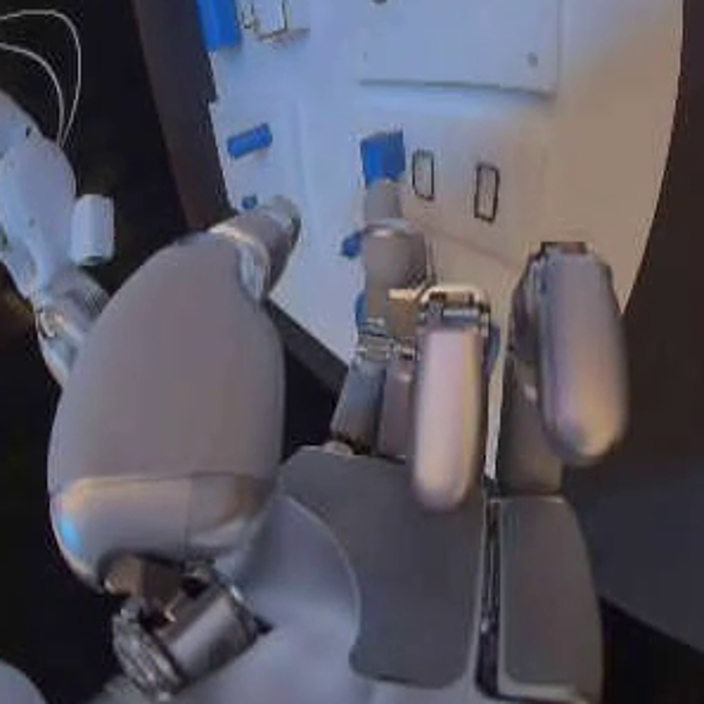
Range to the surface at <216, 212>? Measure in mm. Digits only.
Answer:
386
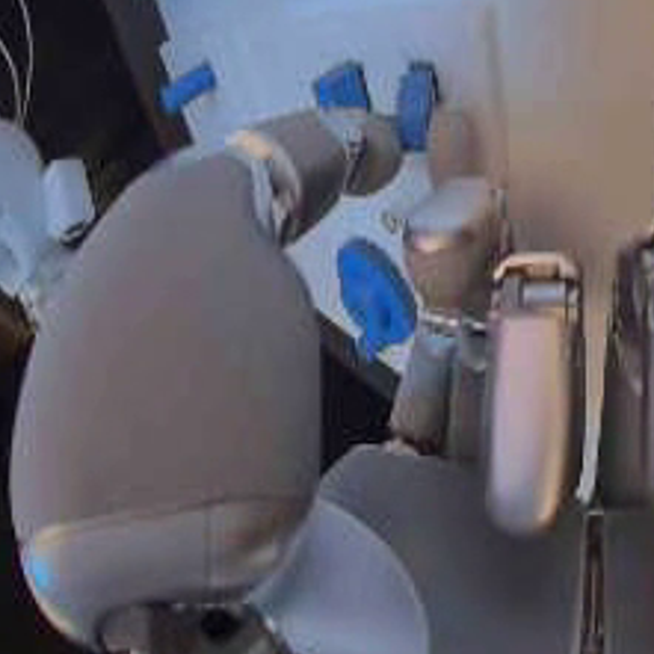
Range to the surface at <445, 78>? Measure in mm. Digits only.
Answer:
115
